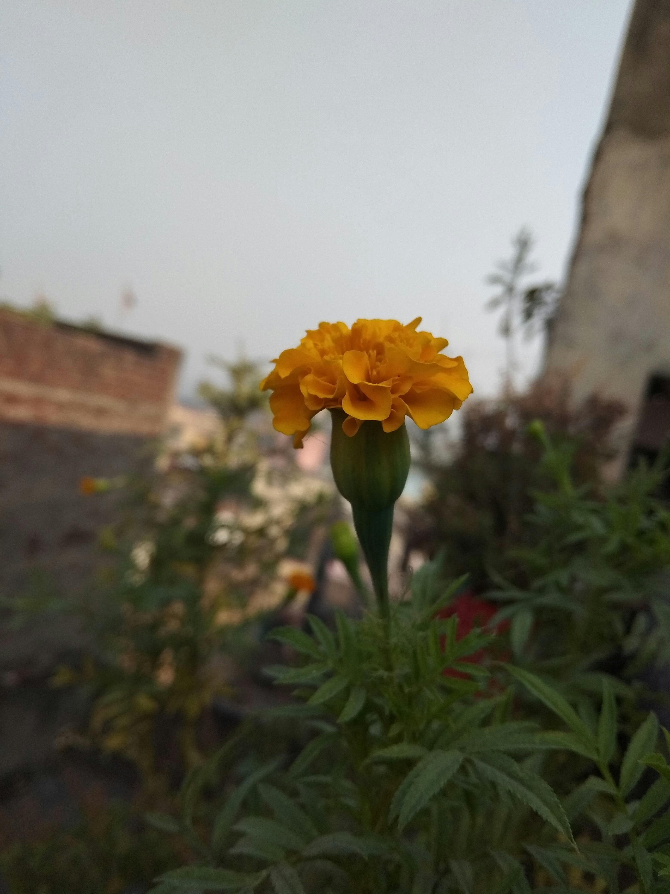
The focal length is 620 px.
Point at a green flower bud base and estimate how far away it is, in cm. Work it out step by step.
Location: (372, 490)
Opposite edges: (364, 422), (384, 615)
Span in the image = sqrt((384 - 364)**2 + (615 - 422)**2) = 194 px
Physical span ~ 5.1 cm
Depth = focal length * physical span / span in the image = 620 * 5.1 / 194 = 16.3 cm
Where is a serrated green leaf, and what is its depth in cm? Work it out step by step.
Location: (525, 789)
Opposite edges: (478, 757), (573, 839)
Span in the image = sqrt((573 - 478)**2 + (839 - 757)**2) = 125 px
Physical span ~ 2.9 cm
Depth = focal length * physical span / span in the image = 620 * 2.9 / 125 = 14.4 cm
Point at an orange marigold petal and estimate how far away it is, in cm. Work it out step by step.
Location: (430, 406)
Opposite edges: (407, 407), (459, 405)
Span in the image = sqrt((459 - 407)**2 + (407 - 405)**2) = 52 px
Physical span ~ 1.3 cm
Depth = focal length * physical span / span in the image = 620 * 1.3 / 52 = 15.5 cm
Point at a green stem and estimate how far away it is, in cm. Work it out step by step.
Location: (376, 549)
Opposite edges: (370, 510), (386, 619)
Span in the image = sqrt((386 - 370)**2 + (619 - 510)**2) = 110 px
Physical span ~ 3.1 cm
Depth = focal length * physical span / span in the image = 620 * 3.1 / 110 = 17.5 cm
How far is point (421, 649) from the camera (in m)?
0.170
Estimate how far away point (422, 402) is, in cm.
16.0
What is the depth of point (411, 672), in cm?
17.2
